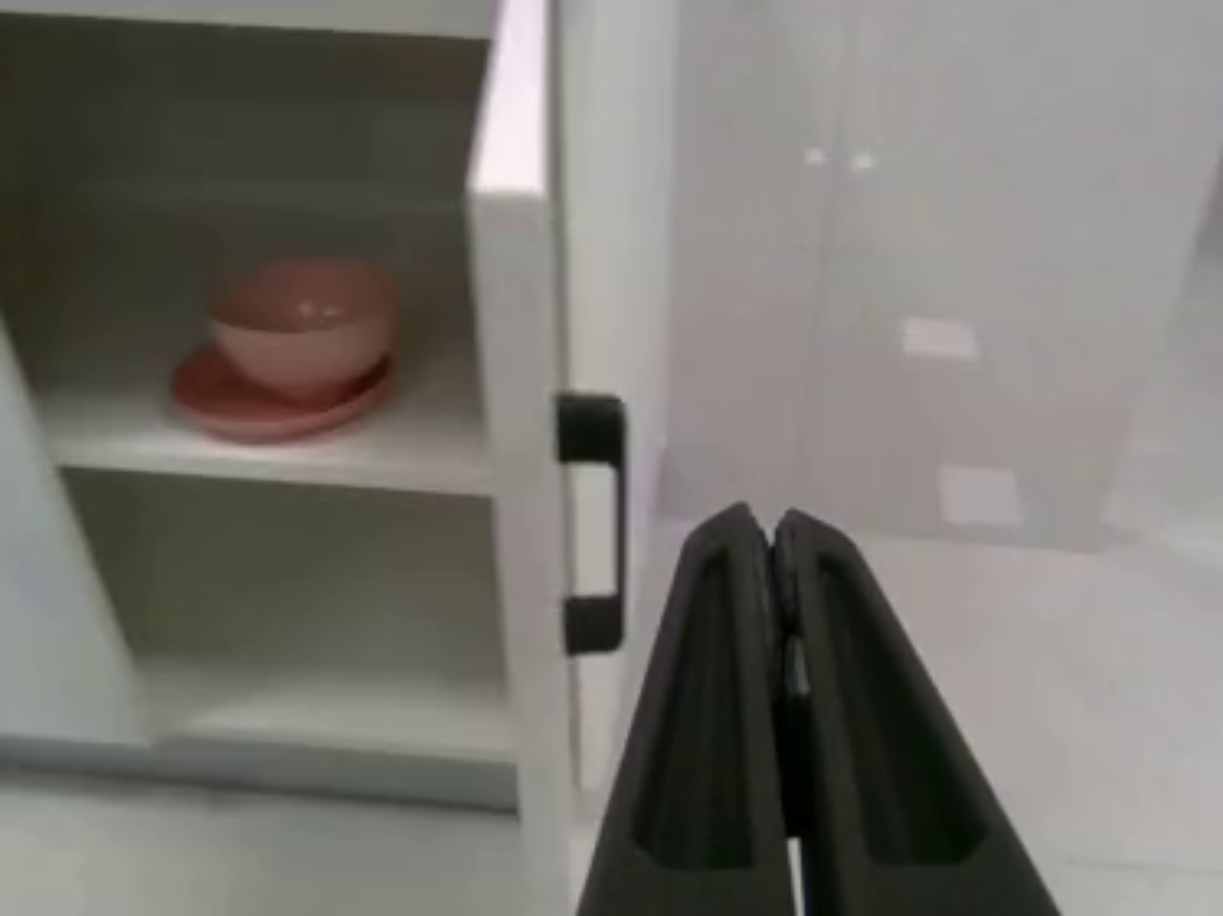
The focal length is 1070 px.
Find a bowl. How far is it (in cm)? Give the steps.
Location: (295, 338)
Edge pixels: (214, 330), (394, 330)
Size in pixels = 394 - 214 = 180 px
Physical size ≈ 12.3 cm
Distance from the camera = focal length × physical size / size in pixels = 1070 × 12.3 / 180 = 73.1 cm
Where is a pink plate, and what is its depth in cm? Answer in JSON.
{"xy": [230, 407], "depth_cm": 77.2}
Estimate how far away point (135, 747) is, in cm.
99.4
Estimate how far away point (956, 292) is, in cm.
121.2
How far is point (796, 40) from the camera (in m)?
1.046
